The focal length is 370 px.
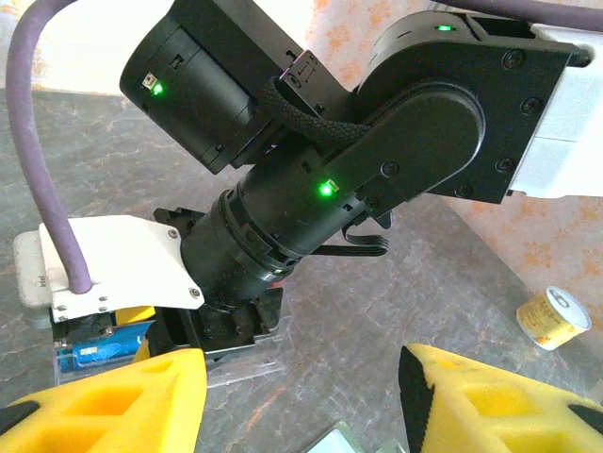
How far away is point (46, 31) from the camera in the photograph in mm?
492

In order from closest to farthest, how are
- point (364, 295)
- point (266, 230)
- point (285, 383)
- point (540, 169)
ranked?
1. point (540, 169)
2. point (266, 230)
3. point (285, 383)
4. point (364, 295)

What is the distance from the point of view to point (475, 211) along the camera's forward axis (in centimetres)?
77.6

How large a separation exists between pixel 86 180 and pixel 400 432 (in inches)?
17.93

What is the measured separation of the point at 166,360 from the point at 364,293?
0.432m

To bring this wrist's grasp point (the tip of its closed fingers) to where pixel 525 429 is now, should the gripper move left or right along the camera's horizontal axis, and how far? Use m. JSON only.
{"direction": "right", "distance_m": 0.034}

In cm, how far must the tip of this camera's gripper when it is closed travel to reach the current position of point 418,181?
8.2

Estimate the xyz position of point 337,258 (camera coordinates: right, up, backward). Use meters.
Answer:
(0.057, -0.043, -0.522)

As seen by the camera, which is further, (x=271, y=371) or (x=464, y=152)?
(x=271, y=371)

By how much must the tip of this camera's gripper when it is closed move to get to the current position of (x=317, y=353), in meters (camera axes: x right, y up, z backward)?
(0.021, -0.103, -0.311)

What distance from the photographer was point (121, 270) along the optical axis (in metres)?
0.177

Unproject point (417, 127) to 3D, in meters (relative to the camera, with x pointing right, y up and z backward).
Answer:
(0.041, 0.034, -0.126)

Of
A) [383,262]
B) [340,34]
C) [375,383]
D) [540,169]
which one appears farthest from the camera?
[340,34]

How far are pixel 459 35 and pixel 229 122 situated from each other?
0.096 m

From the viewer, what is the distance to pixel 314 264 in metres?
0.497

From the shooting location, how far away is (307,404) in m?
0.362

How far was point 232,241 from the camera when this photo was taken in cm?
19.5

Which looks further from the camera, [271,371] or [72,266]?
[271,371]

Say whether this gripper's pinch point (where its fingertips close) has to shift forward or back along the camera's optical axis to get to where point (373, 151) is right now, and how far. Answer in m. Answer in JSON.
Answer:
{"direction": "forward", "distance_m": 0.045}

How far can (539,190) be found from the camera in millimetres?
149

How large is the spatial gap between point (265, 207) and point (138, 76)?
80mm

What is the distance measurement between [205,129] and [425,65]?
0.095m

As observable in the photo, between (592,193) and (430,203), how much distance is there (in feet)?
2.001

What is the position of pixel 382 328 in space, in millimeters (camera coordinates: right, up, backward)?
(107, -127, -464)

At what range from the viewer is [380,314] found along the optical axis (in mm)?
480

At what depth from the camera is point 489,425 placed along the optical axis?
5.8 cm

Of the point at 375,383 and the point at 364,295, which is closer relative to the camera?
the point at 375,383
